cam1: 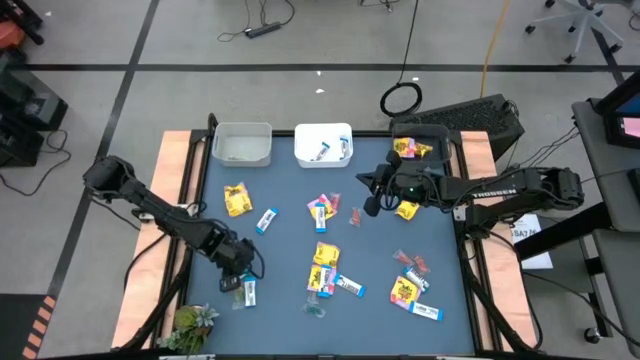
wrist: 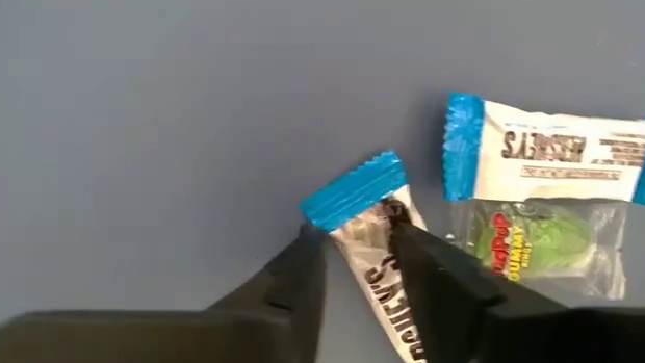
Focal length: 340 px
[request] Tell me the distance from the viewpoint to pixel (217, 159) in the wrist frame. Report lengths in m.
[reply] 0.098
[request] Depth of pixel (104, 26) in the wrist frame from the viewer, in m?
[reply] 0.085
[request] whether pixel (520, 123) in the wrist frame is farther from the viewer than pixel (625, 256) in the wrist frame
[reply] no
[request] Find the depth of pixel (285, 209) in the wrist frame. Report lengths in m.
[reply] 0.105
